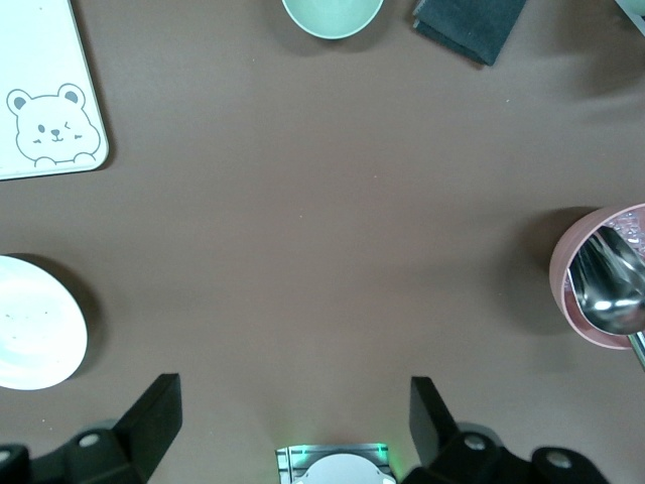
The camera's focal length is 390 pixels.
- Where is the green bowl at (328, 19) left-right relative to the gripper fingers, and how far? Round it. Tell me briefly.
- I'd say 2 cm right.
- how far in front of the tool tip is the green bowl at (328, 19), along the approach
Round it. Tell me briefly.
- About 33 cm, forward only.
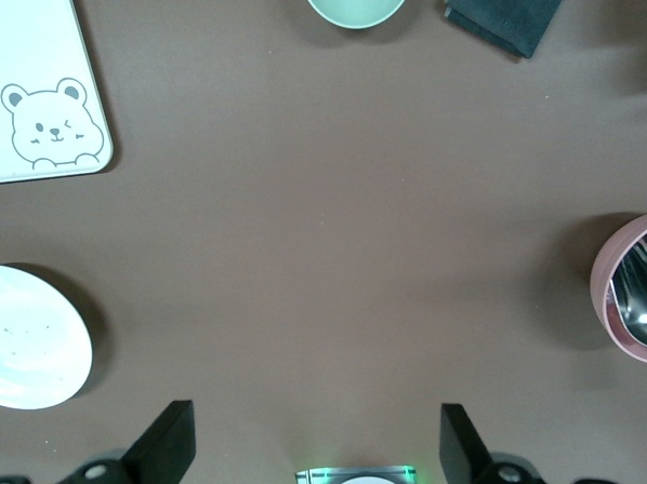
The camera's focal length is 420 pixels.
- Where is the green bowl at (354, 18) left-right relative to the gripper fingers, and how far? Round it. Tell me briefly.
- I'd say 2 cm right.
- how far in front of the tool tip is the green bowl at (354, 18), along the approach
Round it. Tell me briefly.
- About 32 cm, forward only.
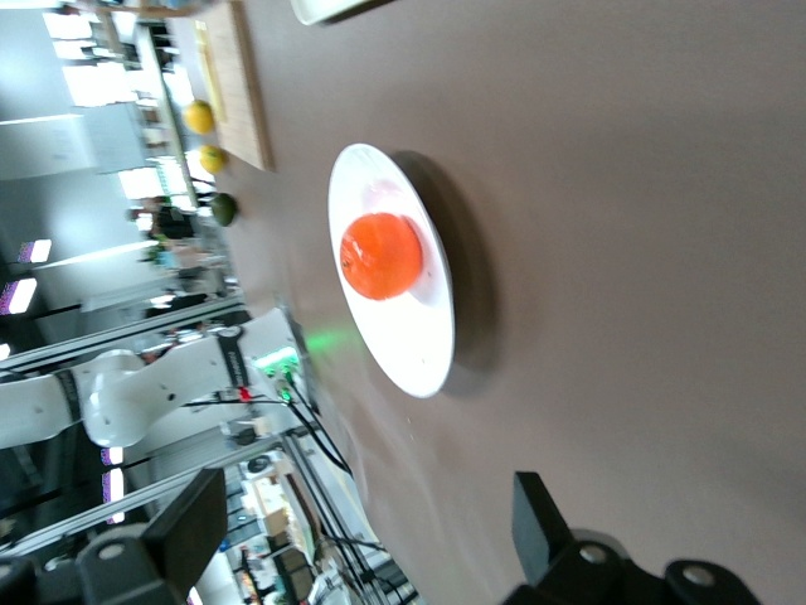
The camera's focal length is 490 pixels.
- how far in front of the tool tip is the orange at (382, 252), along the approach
Round it. Tell me briefly.
- About 24 cm, forward only.
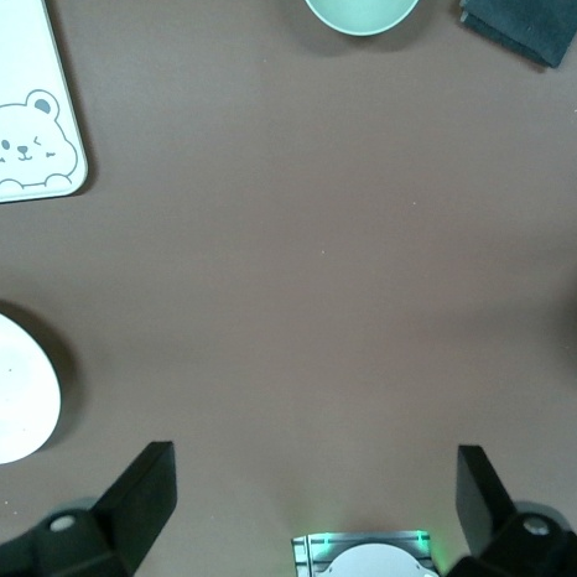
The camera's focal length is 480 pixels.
- how far in front of the tool tip is the green bowl at (355, 8), along the approach
Round it. Tell me briefly.
- About 34 cm, forward only.
